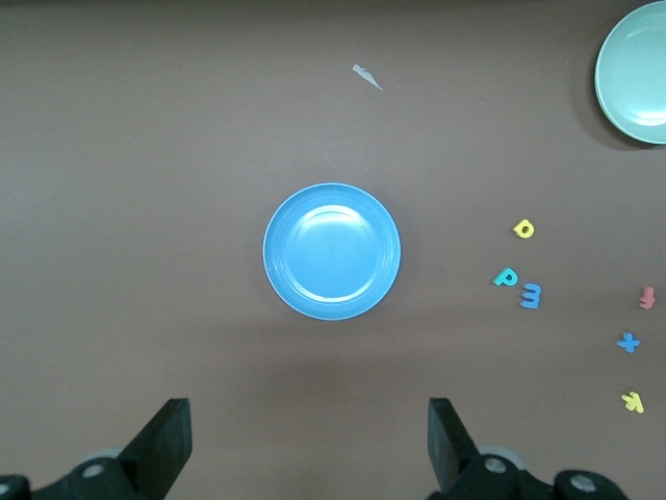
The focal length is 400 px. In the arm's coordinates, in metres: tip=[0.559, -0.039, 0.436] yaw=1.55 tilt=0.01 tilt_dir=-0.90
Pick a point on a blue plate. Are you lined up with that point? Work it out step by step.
Blue plate: at (331, 240)
Spot straight below the gripper: (331, 269)
Error right in the picture ≈ 0.000 m
Error up in the picture ≈ 0.043 m
Picture right, in the arm's axes = (cos(yaw), sin(yaw)) = (cos(1.55), sin(1.55)) = (0.021, 1.000)
Picture up, in the arm's axes = (-sin(yaw), cos(yaw)) = (-1.000, 0.021)
Move = error right · picture right + error up · picture up = 0.000 · (0.021, 1.000) + 0.043 · (-1.000, 0.021) = (-0.043, 0.001) m
Target = tip + move = (0.559, -0.039) + (-0.043, 0.001) = (0.516, -0.038) m
Length of the move = √((-0.043)² + 0.001²) = 0.043 m
Lined up (within 0.02 m)? 0.043 ≥ 0.02, so no
